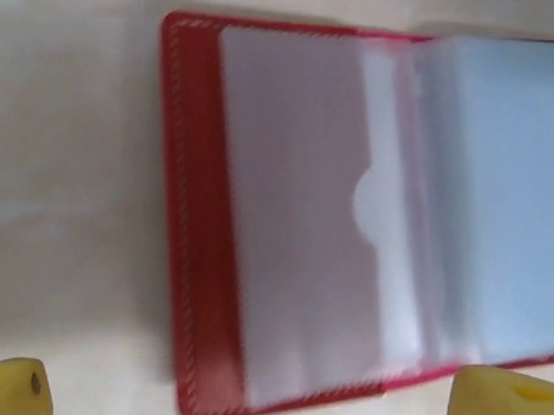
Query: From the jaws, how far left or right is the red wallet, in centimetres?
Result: 4.4 centimeters to the right
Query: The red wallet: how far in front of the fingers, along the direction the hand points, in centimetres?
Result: ~7.4 centimeters
